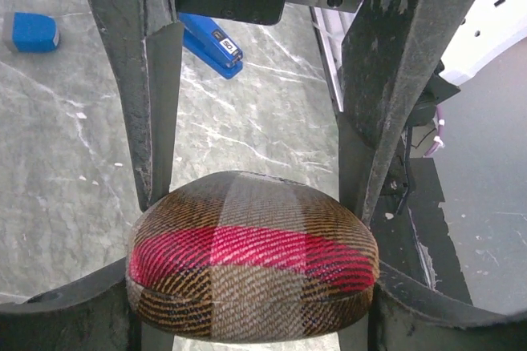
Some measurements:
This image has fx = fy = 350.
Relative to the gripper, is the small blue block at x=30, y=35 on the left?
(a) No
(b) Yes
(b) Yes
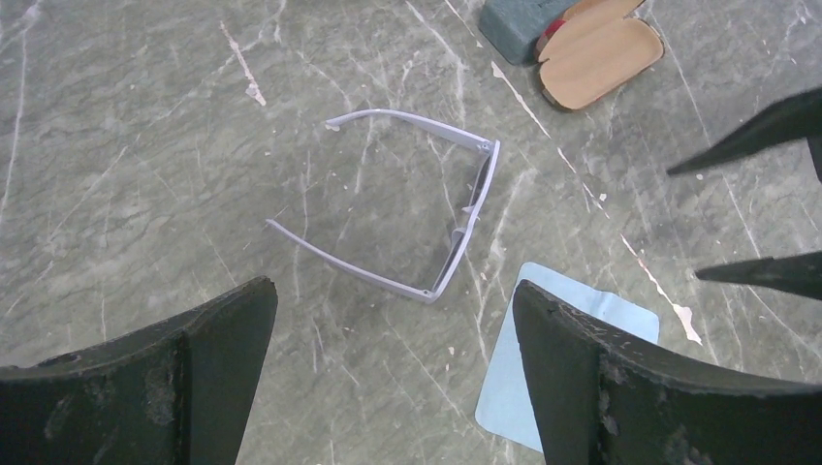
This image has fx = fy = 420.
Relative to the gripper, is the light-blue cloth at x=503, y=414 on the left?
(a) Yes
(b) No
(b) No
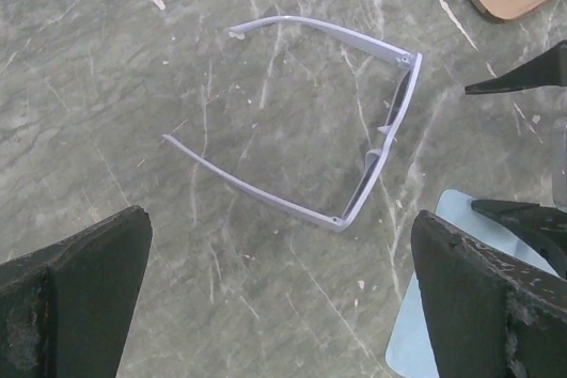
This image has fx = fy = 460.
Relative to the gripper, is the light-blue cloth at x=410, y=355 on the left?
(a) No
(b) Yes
(a) No
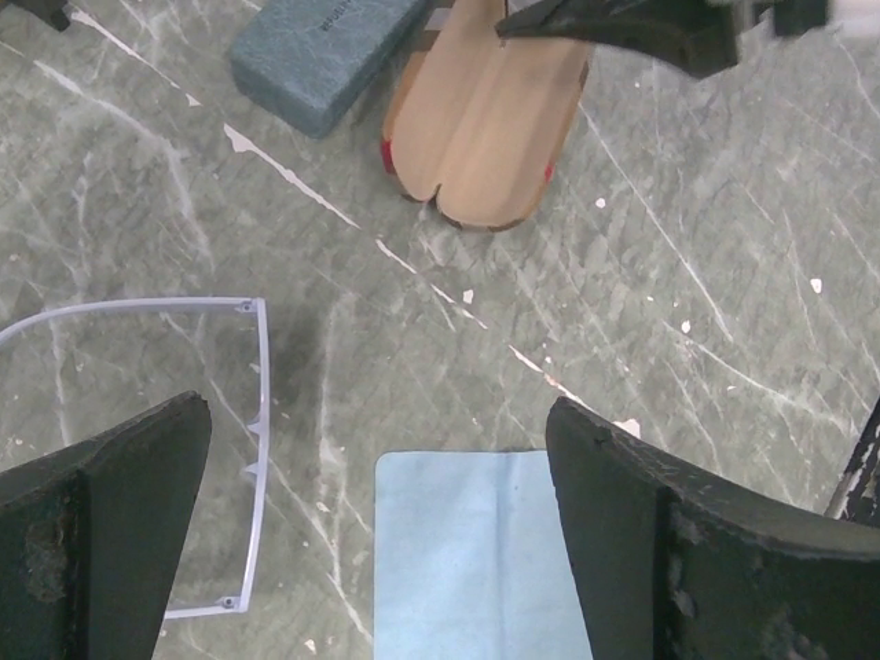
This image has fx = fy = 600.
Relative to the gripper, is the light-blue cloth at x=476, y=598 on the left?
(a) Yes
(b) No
(b) No
